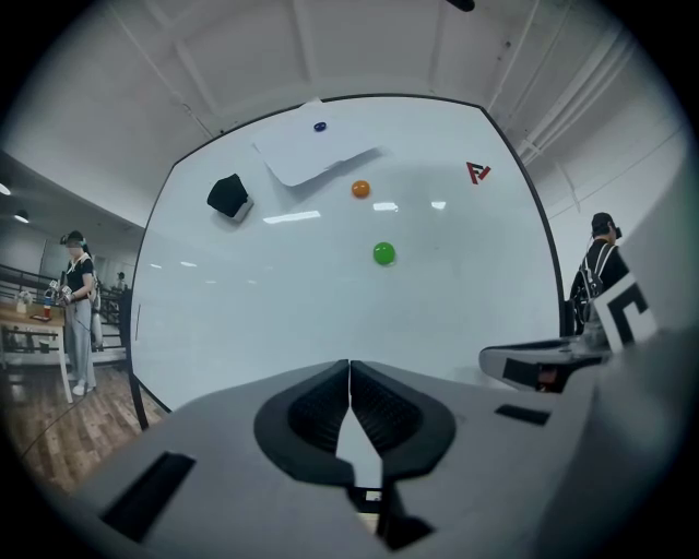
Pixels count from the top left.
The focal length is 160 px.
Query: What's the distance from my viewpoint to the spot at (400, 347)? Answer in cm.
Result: Approximately 20.5 cm.
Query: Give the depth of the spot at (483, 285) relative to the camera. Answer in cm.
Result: Approximately 20.3 cm.
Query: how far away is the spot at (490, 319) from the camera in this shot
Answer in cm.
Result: It's roughly 19.2 cm from the lens.
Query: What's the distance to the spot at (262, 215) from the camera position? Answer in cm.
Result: 27.6 cm from the camera.
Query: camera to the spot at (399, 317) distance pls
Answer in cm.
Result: The spot at (399, 317) sits about 21.3 cm away.
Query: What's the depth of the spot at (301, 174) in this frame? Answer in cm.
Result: Depth: 24.8 cm.
